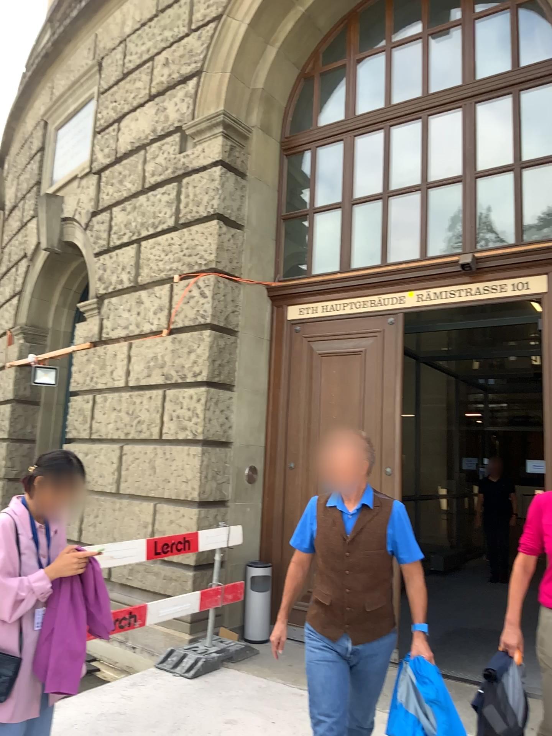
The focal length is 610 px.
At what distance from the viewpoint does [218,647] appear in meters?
4.81

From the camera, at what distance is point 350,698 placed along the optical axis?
102 inches

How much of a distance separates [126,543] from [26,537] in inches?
78.5

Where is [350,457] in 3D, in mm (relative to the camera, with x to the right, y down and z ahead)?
(323, 401, 2691)

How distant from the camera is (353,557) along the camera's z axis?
264 centimetres

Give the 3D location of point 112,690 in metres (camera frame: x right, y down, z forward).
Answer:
(-1.09, 2.15, 4.06)

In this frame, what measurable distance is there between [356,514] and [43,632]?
132 centimetres

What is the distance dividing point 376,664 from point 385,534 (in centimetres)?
57

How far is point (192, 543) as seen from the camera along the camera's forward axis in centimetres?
451

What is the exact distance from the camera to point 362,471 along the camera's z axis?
2719 mm

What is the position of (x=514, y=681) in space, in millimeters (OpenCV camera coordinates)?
(1042, 1384, 2686)

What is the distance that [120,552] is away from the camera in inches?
160

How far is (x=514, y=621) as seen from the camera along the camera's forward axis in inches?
109

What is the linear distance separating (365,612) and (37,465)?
1.49m

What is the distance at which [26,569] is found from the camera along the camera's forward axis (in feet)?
7.33

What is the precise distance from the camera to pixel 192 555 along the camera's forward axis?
450 centimetres
